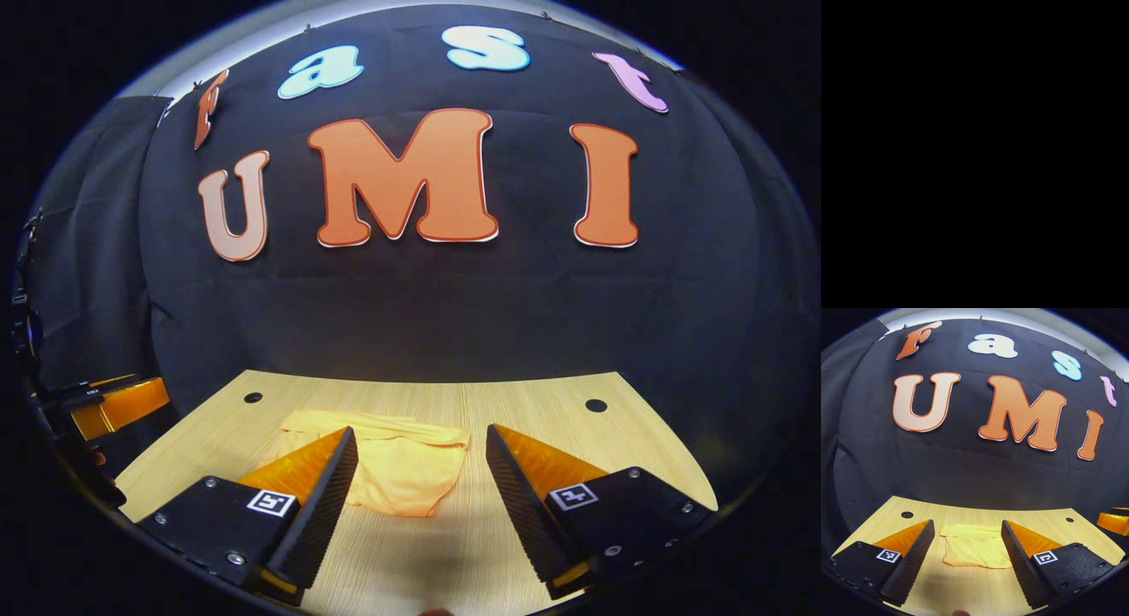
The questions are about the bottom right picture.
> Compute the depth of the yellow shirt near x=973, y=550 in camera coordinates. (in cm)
37.5 cm
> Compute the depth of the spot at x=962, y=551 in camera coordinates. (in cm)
36.2 cm
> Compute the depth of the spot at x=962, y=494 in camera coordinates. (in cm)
64.0 cm
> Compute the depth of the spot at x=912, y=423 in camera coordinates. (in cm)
50.6 cm
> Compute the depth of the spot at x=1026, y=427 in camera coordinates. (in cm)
53.0 cm
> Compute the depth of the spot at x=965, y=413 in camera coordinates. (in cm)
51.2 cm
